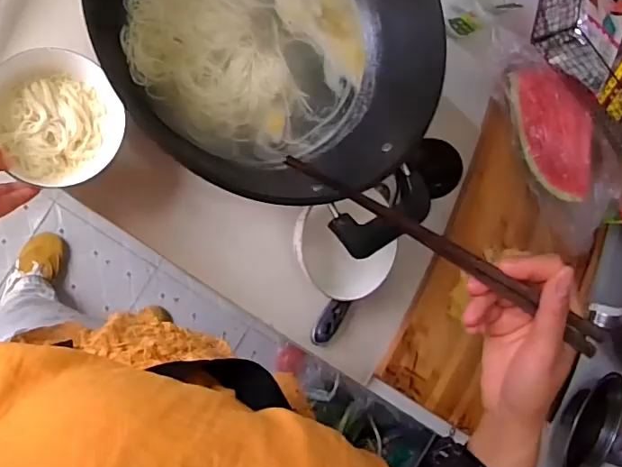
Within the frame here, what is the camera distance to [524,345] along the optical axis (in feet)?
1.090

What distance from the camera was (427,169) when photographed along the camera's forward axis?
725 mm

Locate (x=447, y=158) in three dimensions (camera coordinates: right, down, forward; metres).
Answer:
(0.184, -0.089, 0.709)

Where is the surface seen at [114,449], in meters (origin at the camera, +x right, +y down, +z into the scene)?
(-0.081, 0.099, 0.225)

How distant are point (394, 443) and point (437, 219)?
2.988 feet

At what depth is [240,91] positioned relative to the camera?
20.45 inches

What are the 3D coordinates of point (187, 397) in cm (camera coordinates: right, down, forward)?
(-6.1, 8.8, 28.5)

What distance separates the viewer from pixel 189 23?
49.4 centimetres

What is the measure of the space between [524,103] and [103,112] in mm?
600

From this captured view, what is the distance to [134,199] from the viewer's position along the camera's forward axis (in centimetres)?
58.4

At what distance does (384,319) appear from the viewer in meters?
0.717

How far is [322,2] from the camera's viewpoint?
559mm

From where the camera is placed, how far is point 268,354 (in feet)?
4.568

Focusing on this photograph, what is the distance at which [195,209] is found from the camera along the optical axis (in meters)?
0.609
